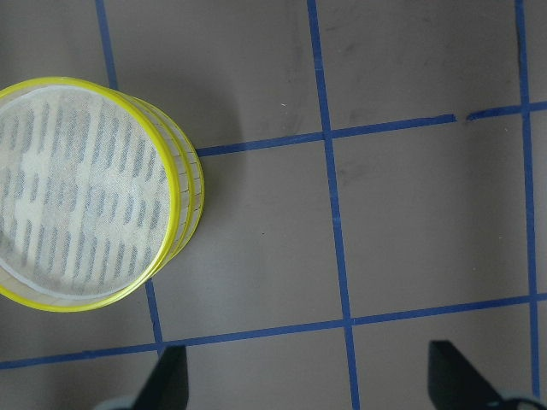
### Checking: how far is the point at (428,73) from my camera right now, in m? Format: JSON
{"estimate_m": 0.463}

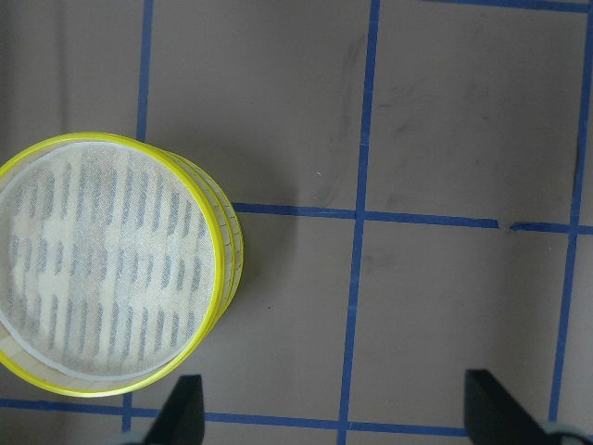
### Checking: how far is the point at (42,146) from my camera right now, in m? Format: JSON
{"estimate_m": 0.341}

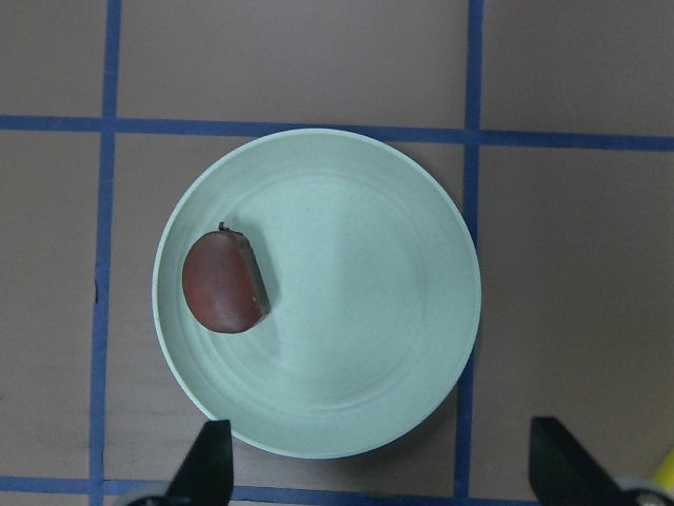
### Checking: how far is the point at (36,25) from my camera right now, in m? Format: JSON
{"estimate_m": 0.327}

